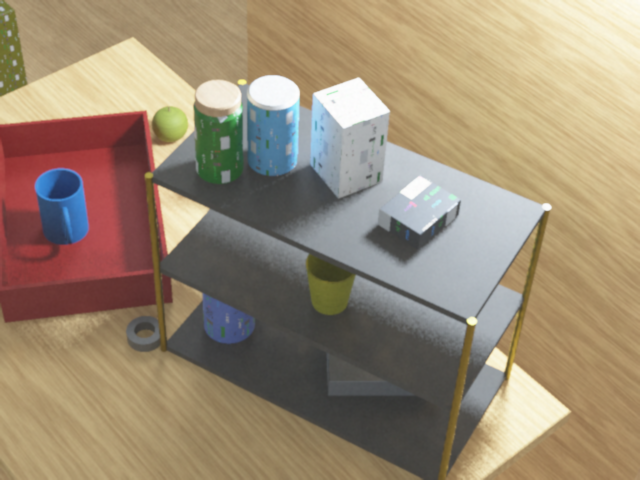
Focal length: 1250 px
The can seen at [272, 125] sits 1.58 m from the camera.
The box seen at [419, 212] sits 1.58 m from the camera.
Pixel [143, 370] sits 1.88 m from the camera.
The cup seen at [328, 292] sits 1.68 m from the camera.
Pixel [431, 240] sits 1.58 m from the camera.
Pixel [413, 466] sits 1.77 m from the camera.
